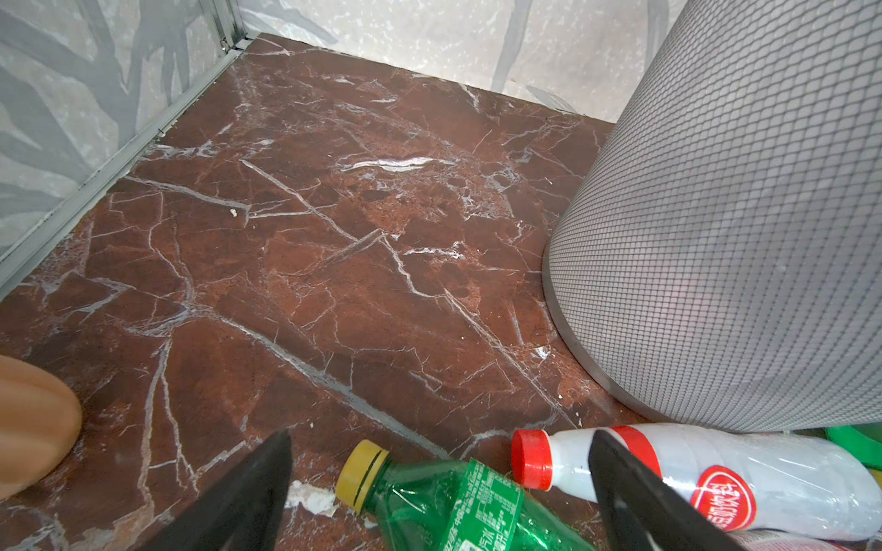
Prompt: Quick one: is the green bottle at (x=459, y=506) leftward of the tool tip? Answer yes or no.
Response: no

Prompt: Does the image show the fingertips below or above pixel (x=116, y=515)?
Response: above

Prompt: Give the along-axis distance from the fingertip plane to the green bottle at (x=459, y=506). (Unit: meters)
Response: roughly 0.028 m

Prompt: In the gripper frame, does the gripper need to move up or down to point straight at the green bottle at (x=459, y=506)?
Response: down

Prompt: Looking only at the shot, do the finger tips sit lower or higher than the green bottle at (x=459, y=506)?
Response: higher

